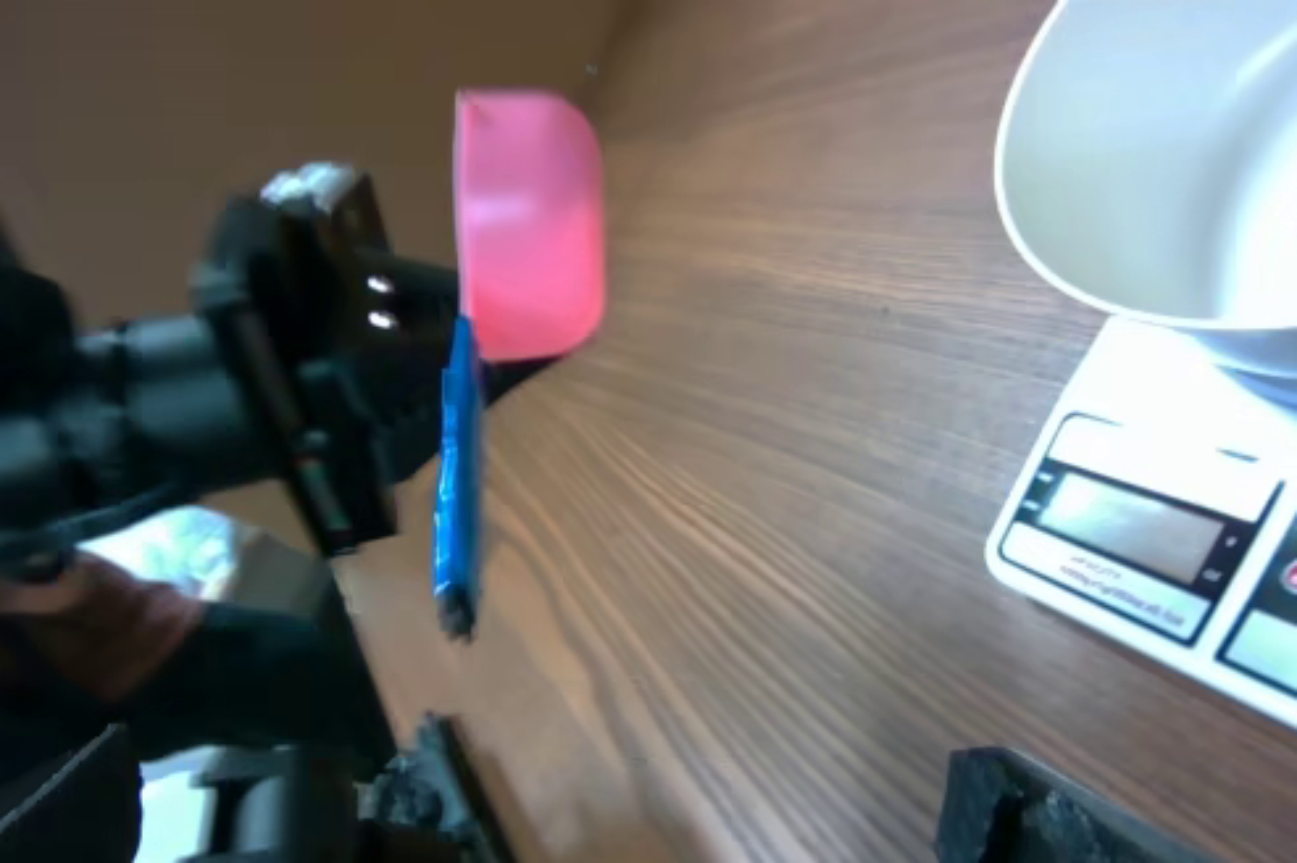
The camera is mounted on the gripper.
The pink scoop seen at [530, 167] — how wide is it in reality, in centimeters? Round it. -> I'd say 4 centimeters.
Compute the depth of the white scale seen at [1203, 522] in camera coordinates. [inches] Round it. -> Looks like 9 inches.
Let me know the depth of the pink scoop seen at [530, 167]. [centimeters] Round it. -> It's about 21 centimeters away.
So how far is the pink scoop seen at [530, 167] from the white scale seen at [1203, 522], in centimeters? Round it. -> They're about 21 centimeters apart.
